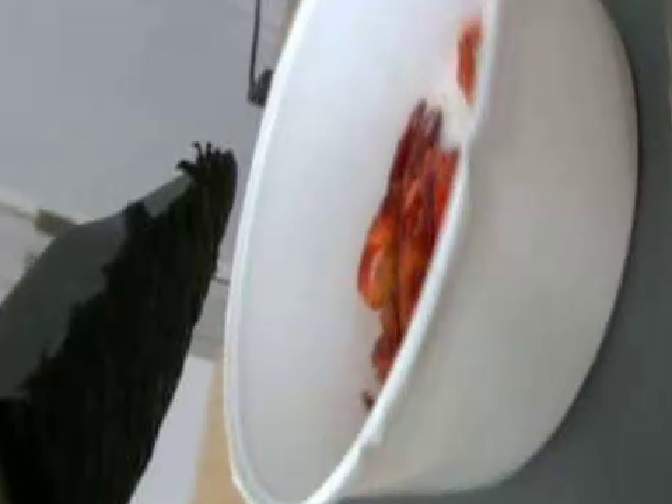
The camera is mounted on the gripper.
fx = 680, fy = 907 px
Tell me whether the surface at [389, 451] is closer to the camera than the surface at [389, 123]. Write 1 for yes and 0 for no.
1
Could you estimate how much farther the surface at [457, 342] is from the camera than the surface at [79, 374] in cm?
11.6
What's the camera's distance to the surface at [219, 32] in cm?
122.6
Depth check: is the surface at [511, 492] in front of the surface at [291, 115] from the camera's point of view? Write 1 for yes and 0 for no.
1
Estimate the real-world distance between the surface at [219, 32] and the surface at [511, 492]. Measure in cm.
103.9
